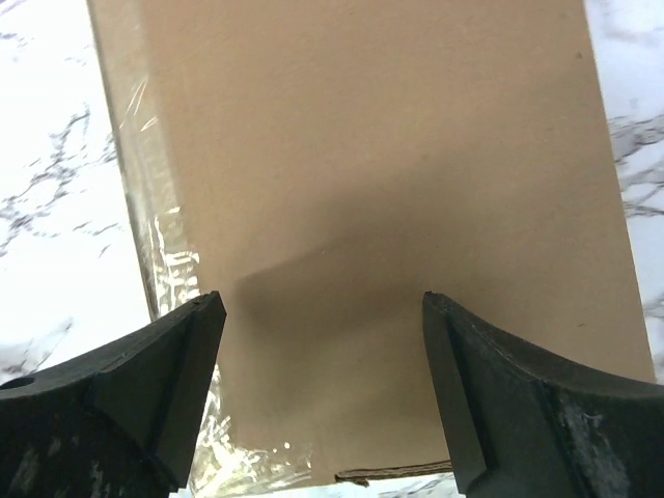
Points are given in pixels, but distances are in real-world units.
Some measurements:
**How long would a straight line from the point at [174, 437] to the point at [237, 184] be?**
4.0 inches

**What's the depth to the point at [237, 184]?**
6.8 inches

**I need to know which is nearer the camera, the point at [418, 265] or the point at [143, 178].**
the point at [418, 265]

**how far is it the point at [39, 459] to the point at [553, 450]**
3.0 inches

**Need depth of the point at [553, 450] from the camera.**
2.4 inches

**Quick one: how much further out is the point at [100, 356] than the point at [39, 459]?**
1.1 inches

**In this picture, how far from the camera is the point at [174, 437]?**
4.2 inches

